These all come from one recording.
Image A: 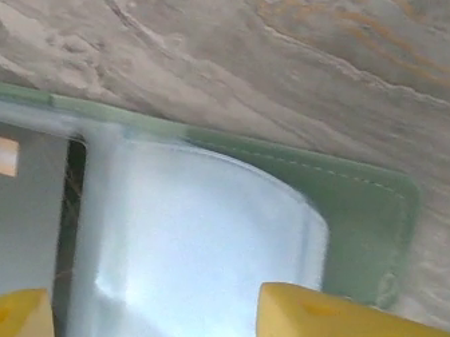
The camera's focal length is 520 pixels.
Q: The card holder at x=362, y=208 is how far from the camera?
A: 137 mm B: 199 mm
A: A
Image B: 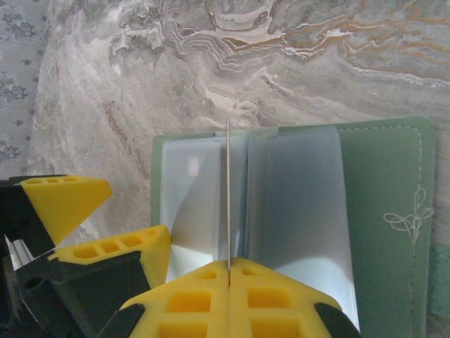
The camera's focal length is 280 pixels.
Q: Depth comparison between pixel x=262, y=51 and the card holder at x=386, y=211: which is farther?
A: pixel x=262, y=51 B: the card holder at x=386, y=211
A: A
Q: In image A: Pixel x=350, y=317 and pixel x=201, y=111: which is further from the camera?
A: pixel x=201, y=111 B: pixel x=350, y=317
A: A
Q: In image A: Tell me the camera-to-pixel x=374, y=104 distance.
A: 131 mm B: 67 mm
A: A
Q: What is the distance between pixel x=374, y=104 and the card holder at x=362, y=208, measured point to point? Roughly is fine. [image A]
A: 26 mm
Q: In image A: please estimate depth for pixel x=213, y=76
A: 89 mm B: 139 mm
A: B
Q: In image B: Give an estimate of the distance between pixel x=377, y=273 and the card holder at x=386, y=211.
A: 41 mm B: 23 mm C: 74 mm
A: B
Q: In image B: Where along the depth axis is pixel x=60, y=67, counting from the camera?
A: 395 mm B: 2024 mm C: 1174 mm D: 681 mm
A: A
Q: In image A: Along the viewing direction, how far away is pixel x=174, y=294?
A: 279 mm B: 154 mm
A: B
